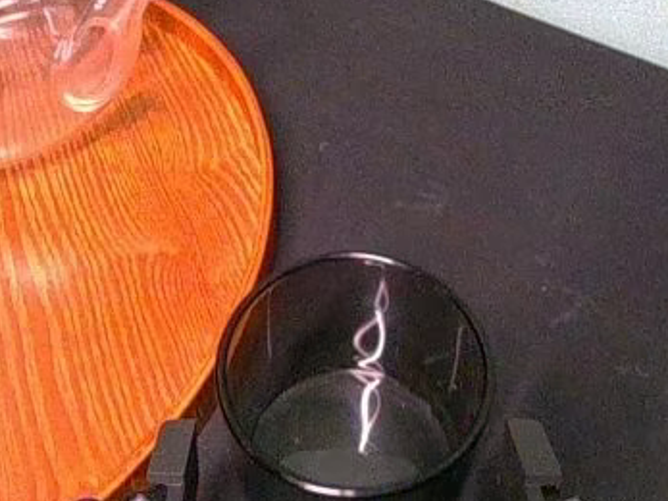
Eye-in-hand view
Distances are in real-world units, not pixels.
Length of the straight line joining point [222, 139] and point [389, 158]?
6.9 centimetres.
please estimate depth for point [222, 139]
31.1 centimetres.
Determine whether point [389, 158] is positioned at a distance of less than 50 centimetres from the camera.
Yep.
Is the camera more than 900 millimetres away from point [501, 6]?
Nope.
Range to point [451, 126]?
32.0 centimetres.
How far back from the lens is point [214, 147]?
30.9 centimetres.
